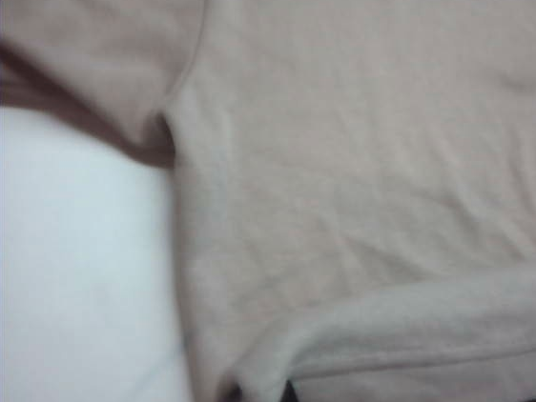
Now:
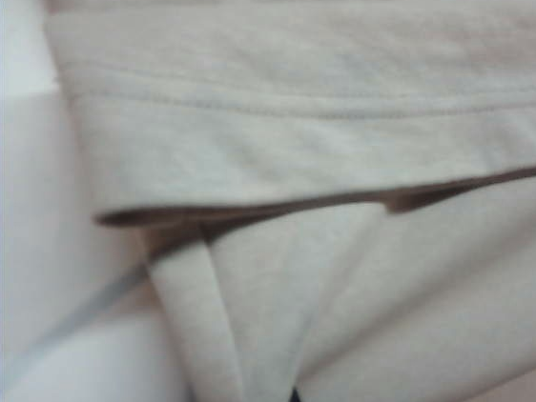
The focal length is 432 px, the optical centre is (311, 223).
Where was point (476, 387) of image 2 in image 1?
out of view
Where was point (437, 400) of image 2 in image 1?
out of view
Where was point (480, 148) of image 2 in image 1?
out of view
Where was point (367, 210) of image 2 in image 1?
out of view
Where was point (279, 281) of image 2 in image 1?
out of view
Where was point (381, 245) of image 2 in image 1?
out of view
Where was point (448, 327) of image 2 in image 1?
out of view
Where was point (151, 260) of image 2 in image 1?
out of view
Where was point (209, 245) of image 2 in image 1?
out of view
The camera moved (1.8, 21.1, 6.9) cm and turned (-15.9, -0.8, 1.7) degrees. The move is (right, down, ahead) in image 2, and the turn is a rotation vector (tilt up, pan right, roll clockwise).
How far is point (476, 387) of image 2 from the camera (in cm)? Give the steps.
Same point in image 1: out of view, so can't triangulate
Depth by eye ~ 12.3 cm
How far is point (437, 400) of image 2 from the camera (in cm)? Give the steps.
Same point in image 1: out of view, so can't triangulate
Depth by eye ~ 11.9 cm
